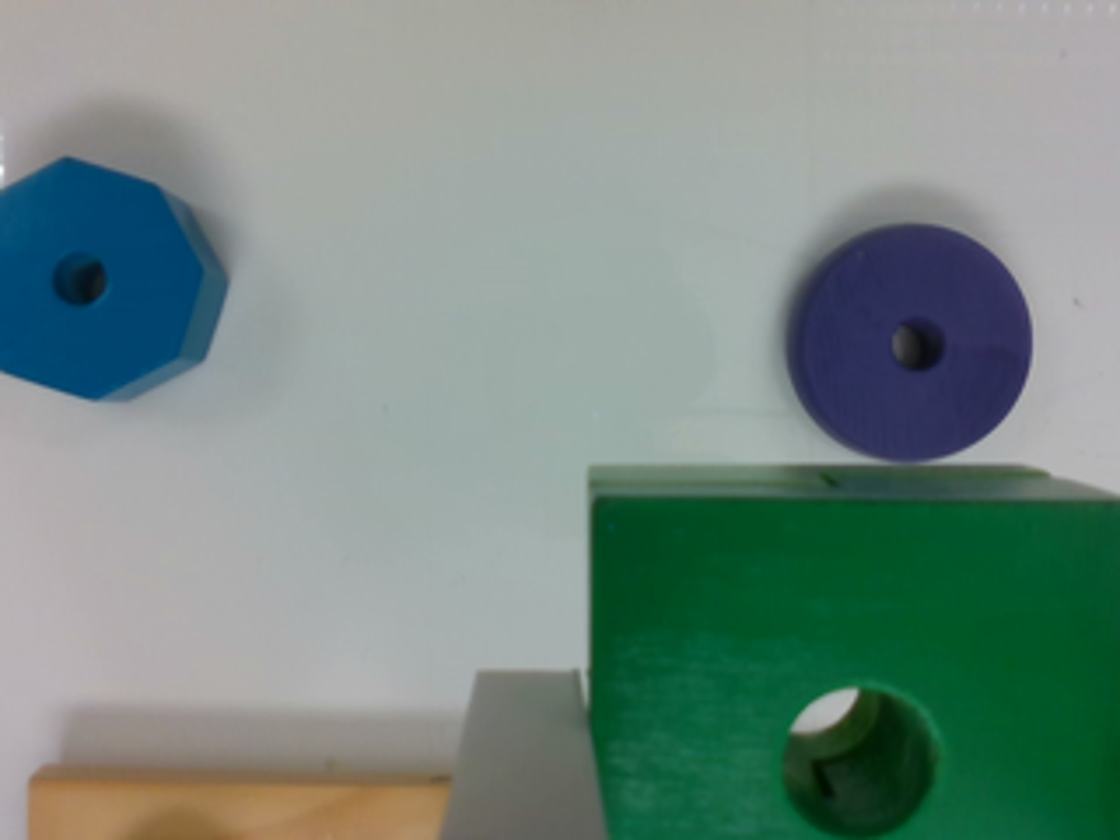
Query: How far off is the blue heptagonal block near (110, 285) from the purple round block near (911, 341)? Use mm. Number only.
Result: 258
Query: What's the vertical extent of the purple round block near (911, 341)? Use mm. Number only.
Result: 17
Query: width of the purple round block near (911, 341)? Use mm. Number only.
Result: 76
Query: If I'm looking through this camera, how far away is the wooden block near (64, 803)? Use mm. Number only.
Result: 340
